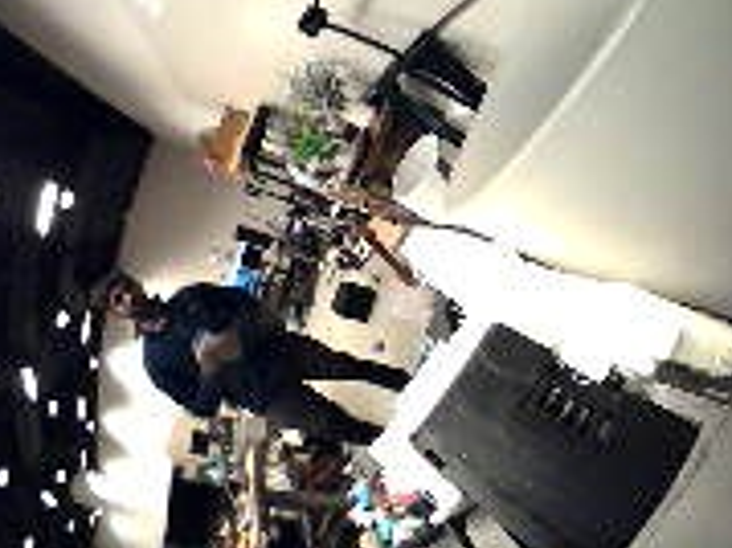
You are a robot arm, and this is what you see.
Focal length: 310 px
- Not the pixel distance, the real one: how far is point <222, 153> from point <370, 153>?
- 4.0 ft.
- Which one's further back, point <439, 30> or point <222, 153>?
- Point <222, 153>.
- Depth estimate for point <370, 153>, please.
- 4.0 ft.
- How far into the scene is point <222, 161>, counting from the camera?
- 6.2 ft.
